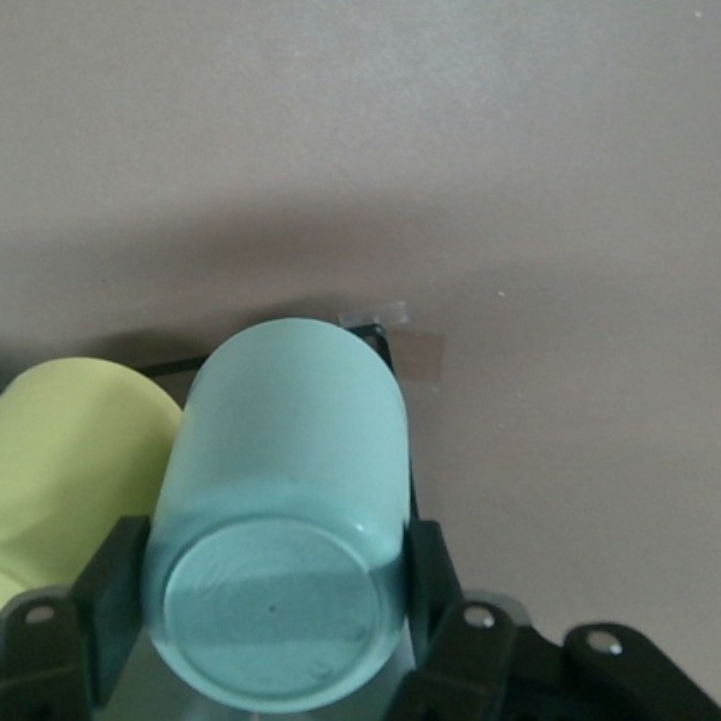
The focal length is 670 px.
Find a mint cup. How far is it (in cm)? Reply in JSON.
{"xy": [280, 532], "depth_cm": 13.3}
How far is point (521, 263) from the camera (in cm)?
29.2
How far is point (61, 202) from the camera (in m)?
0.29
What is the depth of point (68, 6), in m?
0.27
